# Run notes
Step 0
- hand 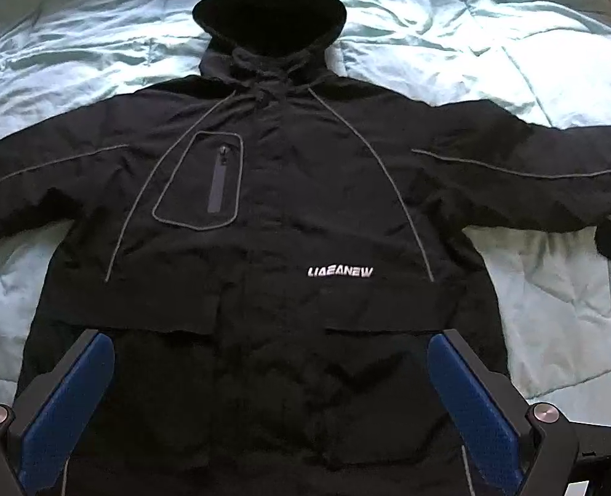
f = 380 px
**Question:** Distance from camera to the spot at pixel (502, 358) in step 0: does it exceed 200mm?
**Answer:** yes

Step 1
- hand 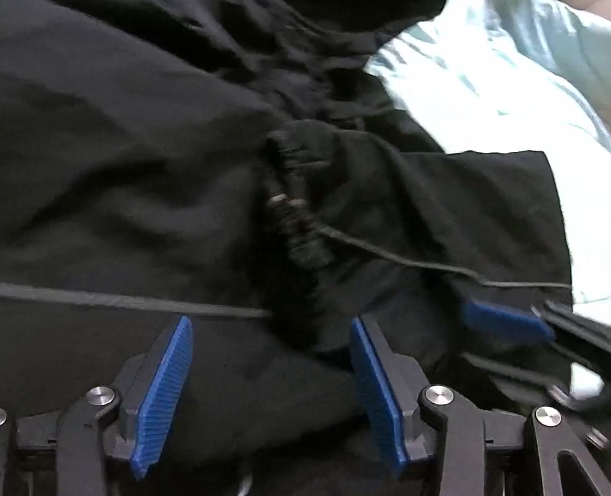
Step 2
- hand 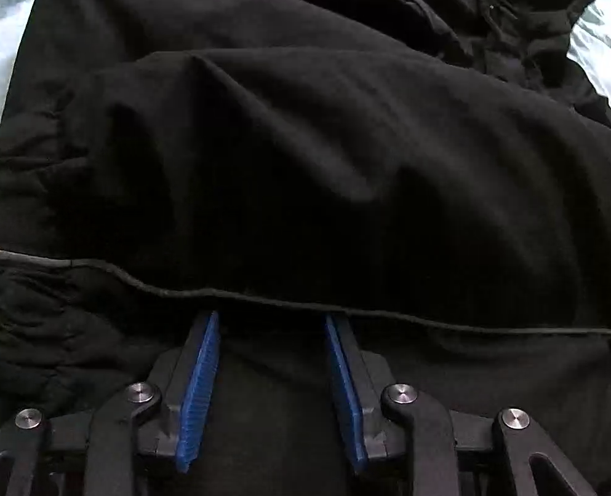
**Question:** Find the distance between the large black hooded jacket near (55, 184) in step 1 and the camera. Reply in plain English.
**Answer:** Its depth is about 134mm.

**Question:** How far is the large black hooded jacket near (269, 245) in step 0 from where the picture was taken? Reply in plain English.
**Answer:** I'd estimate 455mm.

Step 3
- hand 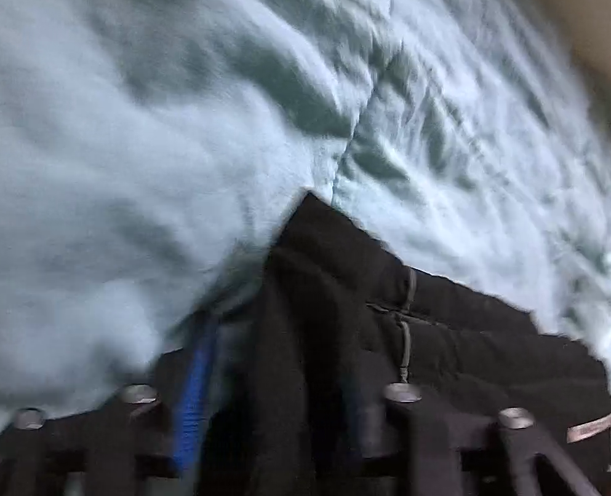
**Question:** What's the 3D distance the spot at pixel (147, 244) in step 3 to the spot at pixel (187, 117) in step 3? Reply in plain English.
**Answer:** Roughly 39mm in a straight line.

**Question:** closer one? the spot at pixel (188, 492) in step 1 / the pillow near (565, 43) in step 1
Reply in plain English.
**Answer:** The spot at pixel (188, 492) in step 1 sits closer.

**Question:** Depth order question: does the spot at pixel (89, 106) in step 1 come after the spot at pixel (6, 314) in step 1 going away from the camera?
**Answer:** yes

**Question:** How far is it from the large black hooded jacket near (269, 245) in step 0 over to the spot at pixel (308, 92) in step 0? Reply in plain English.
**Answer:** Approximately 293mm.

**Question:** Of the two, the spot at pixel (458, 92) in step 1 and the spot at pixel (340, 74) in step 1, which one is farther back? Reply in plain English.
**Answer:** The spot at pixel (458, 92) in step 1 lies farther out.

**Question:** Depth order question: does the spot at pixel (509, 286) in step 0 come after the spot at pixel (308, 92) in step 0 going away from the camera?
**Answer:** no

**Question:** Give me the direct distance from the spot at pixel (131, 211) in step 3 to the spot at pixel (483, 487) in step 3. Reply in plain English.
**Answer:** That's roughly 107mm.

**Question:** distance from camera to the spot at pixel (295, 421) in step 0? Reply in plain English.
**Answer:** Maybe 357mm.

